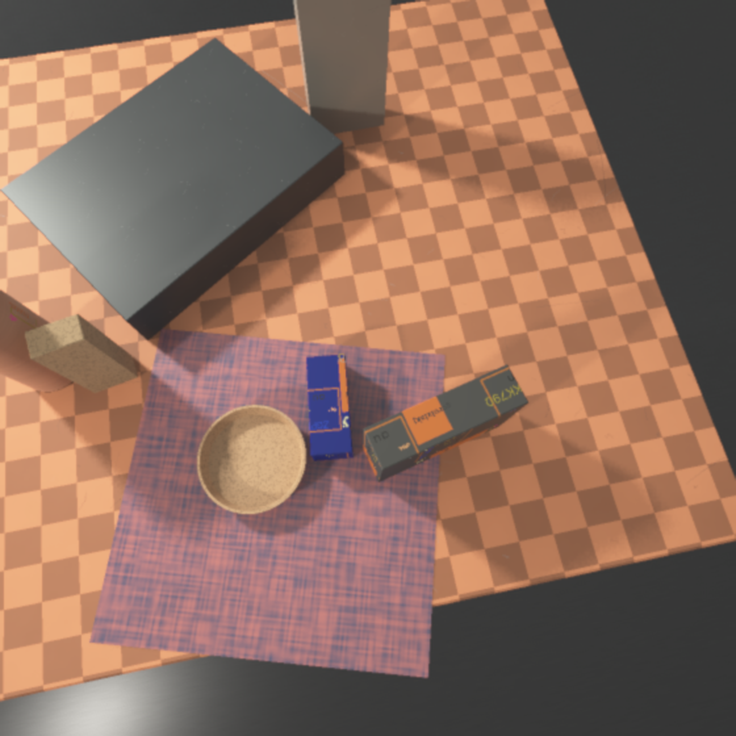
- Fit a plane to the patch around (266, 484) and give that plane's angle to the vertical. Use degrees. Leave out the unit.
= 90
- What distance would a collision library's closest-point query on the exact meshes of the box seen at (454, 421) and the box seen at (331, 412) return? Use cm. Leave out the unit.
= 1
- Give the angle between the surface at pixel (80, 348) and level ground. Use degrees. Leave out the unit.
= 89
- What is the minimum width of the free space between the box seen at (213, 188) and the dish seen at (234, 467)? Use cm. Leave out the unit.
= 10
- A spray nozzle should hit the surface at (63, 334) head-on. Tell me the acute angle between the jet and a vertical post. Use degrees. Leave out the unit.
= 0
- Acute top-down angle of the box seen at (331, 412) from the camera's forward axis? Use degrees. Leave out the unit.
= 7
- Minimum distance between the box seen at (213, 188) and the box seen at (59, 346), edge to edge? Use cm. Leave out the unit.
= 2
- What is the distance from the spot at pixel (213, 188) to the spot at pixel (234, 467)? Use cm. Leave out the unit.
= 24
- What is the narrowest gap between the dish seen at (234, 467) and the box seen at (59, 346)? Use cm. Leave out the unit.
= 9
